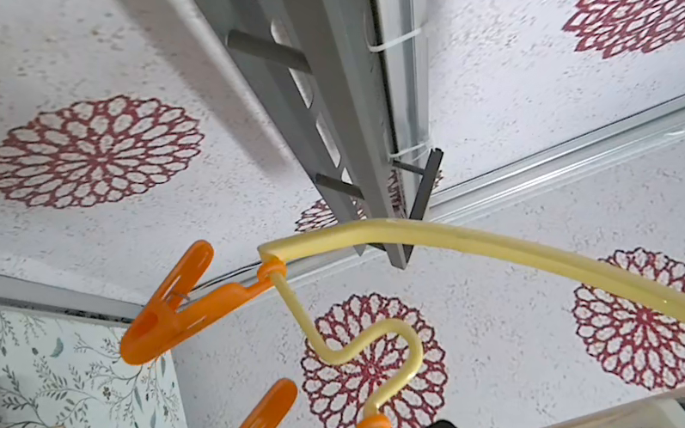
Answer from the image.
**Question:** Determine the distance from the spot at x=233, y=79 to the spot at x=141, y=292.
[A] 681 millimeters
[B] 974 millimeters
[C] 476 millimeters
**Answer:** [C]

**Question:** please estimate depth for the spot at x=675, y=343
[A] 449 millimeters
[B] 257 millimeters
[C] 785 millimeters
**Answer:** [C]

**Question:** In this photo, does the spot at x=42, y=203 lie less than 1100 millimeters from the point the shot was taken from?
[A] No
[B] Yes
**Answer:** [B]

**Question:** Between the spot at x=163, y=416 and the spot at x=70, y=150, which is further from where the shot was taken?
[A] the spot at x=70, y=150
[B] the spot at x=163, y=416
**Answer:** [B]

